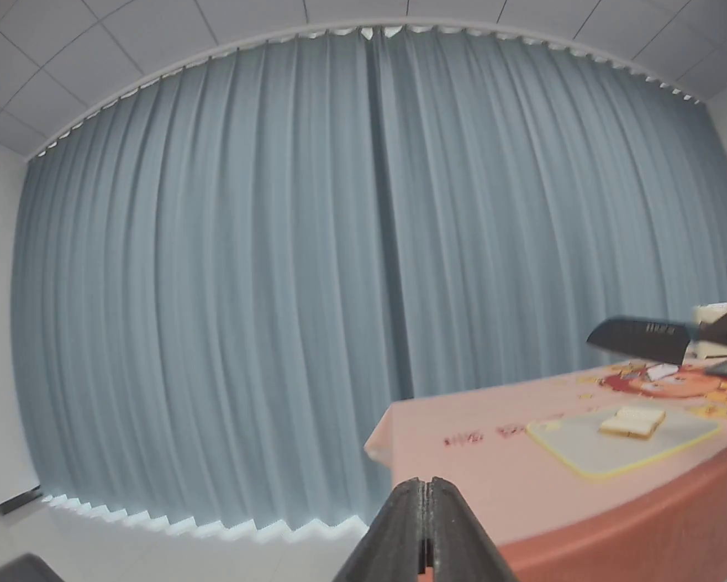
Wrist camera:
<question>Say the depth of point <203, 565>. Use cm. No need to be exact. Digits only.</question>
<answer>91</answer>
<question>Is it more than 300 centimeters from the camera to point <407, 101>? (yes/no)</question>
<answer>No.</answer>
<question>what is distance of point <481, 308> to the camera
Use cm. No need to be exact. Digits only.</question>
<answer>125</answer>
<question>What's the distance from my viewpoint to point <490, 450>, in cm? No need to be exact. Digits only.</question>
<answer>34</answer>
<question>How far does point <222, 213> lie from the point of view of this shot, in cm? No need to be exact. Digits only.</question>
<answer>141</answer>
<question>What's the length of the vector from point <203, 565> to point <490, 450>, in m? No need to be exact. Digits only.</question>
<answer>1.54</answer>
